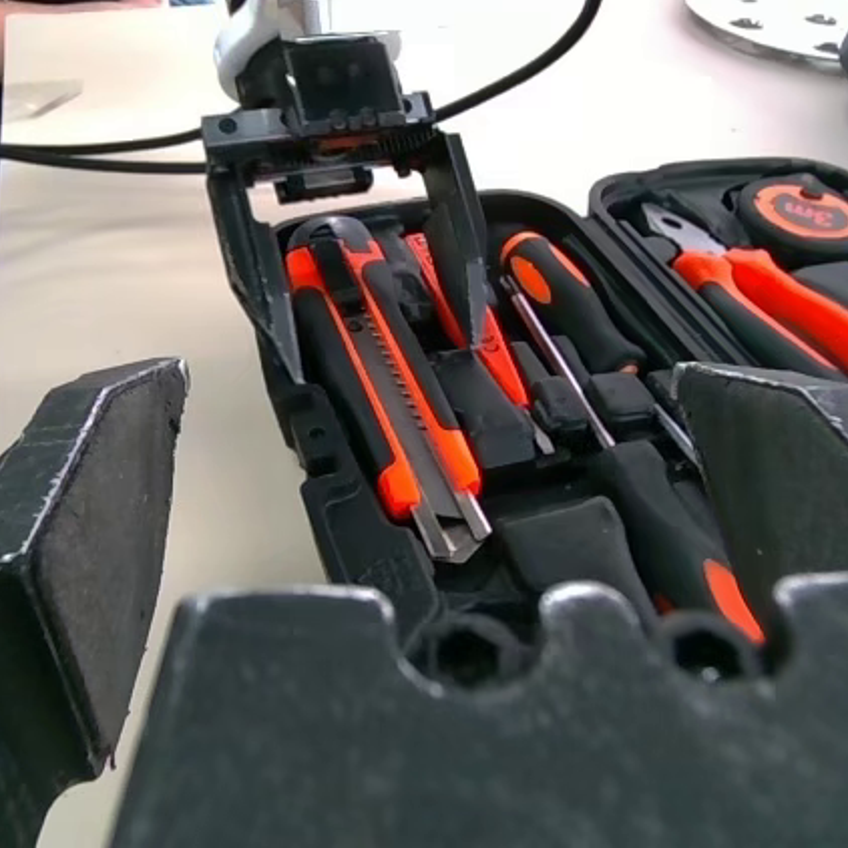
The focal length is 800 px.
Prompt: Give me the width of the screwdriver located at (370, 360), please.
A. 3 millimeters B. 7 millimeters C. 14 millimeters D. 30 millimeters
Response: D

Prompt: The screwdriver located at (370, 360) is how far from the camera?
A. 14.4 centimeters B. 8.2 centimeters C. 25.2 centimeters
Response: C

